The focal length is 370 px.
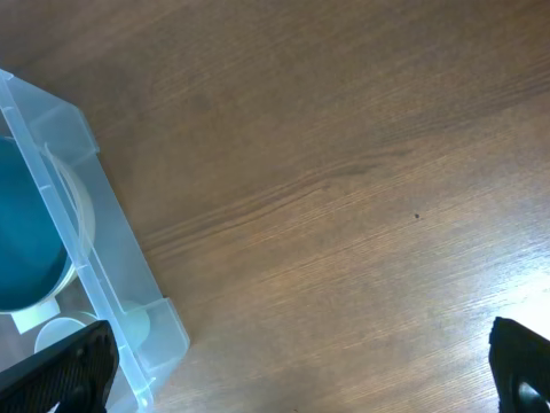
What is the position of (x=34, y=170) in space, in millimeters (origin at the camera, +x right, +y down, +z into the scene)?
(-218, -33, 348)

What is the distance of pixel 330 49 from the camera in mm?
424

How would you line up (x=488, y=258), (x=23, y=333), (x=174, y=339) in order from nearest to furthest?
(x=488, y=258) → (x=174, y=339) → (x=23, y=333)

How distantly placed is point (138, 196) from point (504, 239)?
1.420 feet

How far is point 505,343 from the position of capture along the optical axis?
0.269ft

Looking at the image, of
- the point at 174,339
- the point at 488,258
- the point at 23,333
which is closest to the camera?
the point at 488,258

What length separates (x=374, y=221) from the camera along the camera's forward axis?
1.375 feet

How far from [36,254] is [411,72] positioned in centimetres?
50.4

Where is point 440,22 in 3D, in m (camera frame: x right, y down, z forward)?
(0.184, -0.204, 0.400)

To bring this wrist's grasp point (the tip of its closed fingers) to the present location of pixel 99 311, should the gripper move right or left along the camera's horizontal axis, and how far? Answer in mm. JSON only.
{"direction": "left", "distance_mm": 162}

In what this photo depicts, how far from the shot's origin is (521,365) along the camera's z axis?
2.99 inches

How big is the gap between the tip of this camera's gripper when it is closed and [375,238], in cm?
34.2

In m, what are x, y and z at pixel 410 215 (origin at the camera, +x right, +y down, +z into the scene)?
(0.153, 0.010, 0.411)

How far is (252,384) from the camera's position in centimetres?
45.3

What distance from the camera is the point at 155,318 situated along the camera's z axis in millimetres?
449

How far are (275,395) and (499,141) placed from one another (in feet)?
1.275

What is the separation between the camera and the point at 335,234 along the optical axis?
42.8cm

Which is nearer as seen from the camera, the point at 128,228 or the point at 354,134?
the point at 354,134

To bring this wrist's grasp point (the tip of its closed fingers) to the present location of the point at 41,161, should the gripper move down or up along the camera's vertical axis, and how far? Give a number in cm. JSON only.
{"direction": "up", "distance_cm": 7.6}

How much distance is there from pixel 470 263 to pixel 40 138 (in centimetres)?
46.7

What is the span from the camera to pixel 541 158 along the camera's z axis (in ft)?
1.253

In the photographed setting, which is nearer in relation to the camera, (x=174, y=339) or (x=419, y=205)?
(x=419, y=205)

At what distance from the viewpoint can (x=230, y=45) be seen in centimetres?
44.7

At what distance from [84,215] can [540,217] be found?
0.494 meters

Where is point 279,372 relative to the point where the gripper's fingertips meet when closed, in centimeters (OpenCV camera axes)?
(0.0, 16.4, 35.1)

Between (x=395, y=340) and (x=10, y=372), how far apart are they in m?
0.413

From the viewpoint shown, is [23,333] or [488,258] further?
[23,333]
